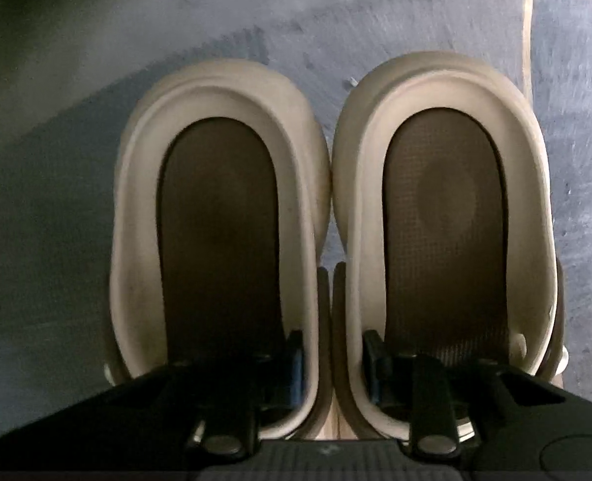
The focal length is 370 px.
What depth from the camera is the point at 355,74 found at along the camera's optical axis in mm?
291

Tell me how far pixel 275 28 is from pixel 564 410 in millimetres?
351

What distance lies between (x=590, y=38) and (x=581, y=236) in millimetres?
226

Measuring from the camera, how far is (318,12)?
0.30 m

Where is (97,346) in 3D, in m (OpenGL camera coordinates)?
(-0.209, -0.103, -0.328)

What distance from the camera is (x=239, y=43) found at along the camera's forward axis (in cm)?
30.9

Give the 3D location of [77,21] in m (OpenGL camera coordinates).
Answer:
(-0.290, 0.290, -0.351)

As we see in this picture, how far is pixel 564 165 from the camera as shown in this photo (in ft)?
0.85

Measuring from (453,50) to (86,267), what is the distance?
0.41m

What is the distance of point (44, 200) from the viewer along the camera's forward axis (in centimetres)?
34.6

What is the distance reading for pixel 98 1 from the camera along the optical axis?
34.7cm

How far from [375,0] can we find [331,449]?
1.185 feet

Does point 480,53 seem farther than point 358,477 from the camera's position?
Yes

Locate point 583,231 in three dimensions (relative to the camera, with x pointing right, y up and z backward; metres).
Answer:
(0.258, 0.015, -0.256)

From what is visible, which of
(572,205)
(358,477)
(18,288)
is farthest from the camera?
(18,288)

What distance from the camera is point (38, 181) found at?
349 mm

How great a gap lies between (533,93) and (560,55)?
67mm

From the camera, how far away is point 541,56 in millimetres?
262

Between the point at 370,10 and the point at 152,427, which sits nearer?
the point at 152,427

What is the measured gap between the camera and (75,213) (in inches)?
13.21

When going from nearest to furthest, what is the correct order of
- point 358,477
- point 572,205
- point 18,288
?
1. point 358,477
2. point 572,205
3. point 18,288

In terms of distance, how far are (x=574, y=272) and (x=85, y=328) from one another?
481mm

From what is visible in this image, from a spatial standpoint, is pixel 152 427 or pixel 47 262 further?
pixel 47 262
